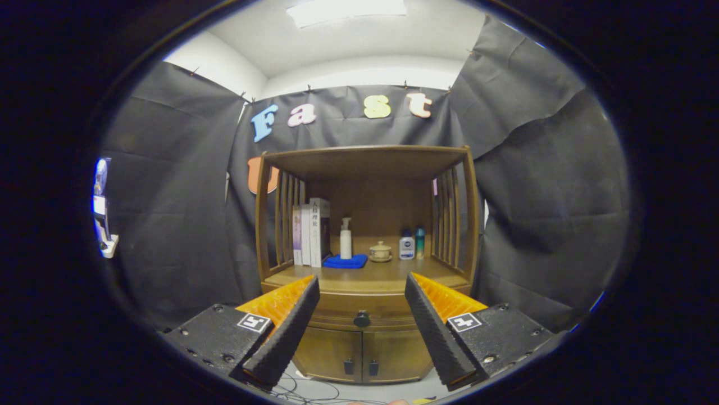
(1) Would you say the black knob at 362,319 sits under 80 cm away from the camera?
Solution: yes
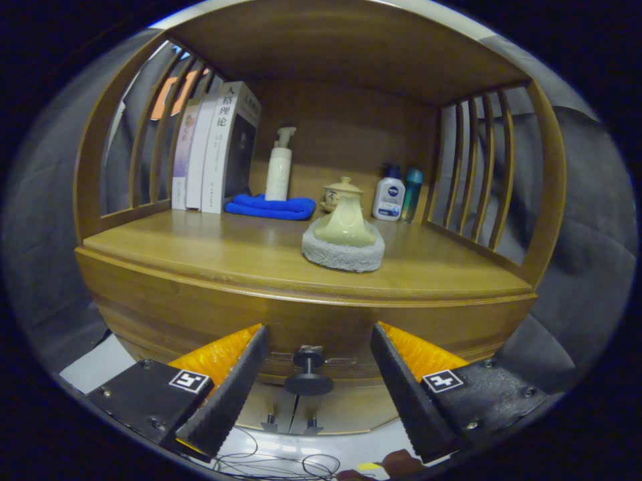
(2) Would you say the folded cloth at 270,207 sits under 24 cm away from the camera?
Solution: no
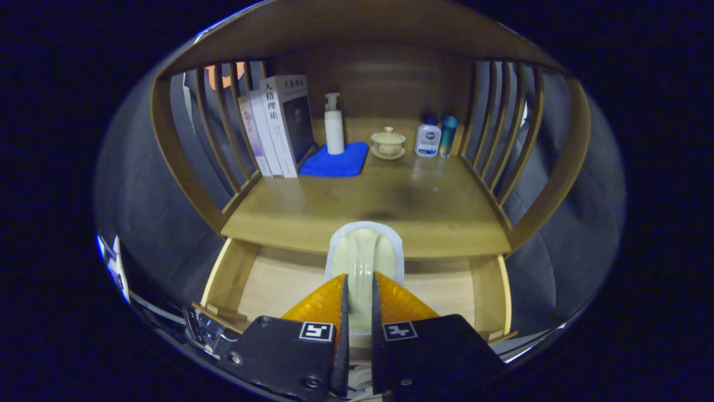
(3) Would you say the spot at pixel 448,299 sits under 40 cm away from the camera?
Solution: yes
